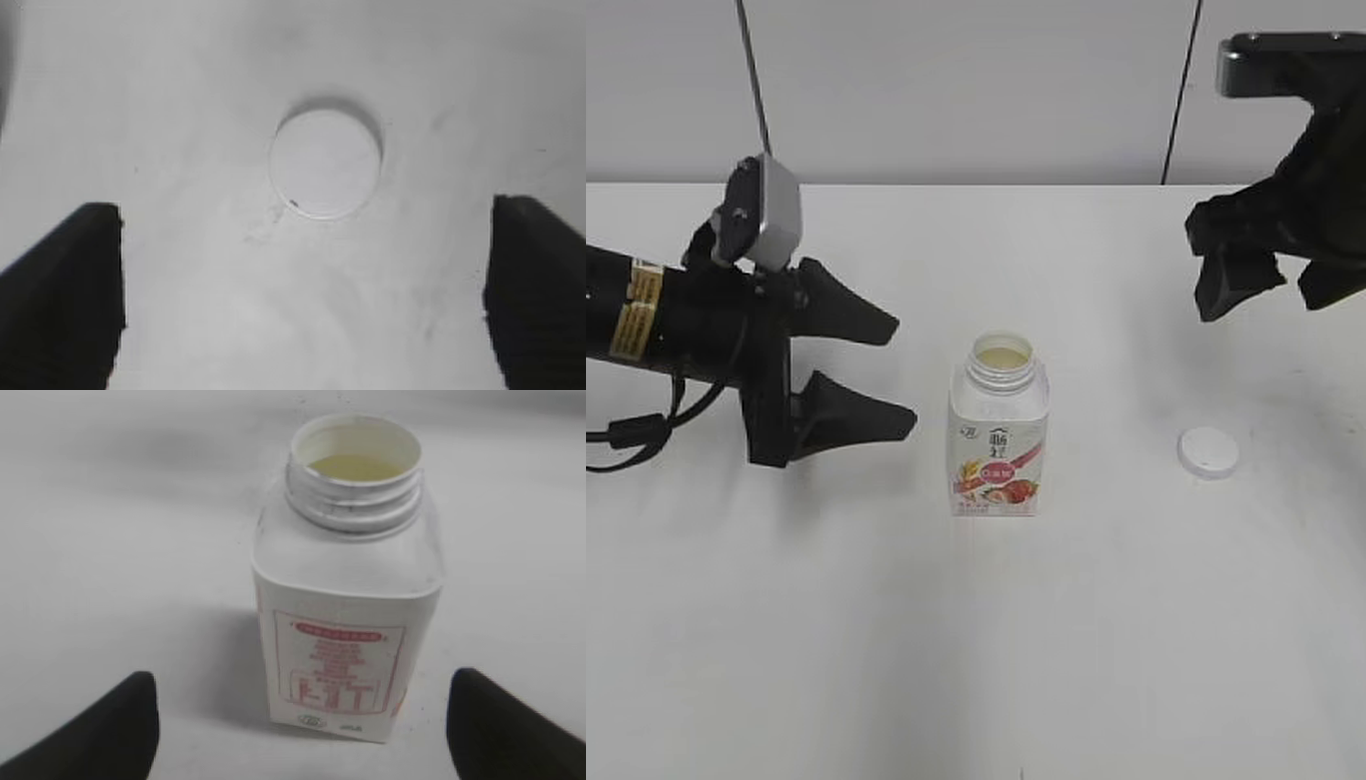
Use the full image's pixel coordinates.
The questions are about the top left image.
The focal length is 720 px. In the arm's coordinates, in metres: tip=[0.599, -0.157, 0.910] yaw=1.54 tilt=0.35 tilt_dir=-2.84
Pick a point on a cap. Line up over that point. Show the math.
Cap: pixel (326, 164)
Going straight down, the gripper lands at: (343, 138)
Error right in the picture ≈ -0.006 m
Error up in the picture ≈ -0.010 m
Picture right, in the arm's axes = (cos(yaw), sin(yaw)) = (cos(1.54), sin(1.54)) = (0.031, 1.000)
Picture up, in the arm's axes = (-sin(yaw), cos(yaw)) = (-1.000, 0.031)
Move = error right * picture right + error up * picture up = -0.006 * (0.031, 1.000) + (-0.010) * (-1.000, 0.031) = (0.010, -0.006) m
New position = tip + move = (0.599, -0.157) + (0.010, -0.006) = (0.609, -0.163) m
Length of the move = sqrt(0.010^2 + (-0.006)^2) = 0.012 m
Lined up to begin with (within 0.02 m)? 0.012 < 0.02, so yes
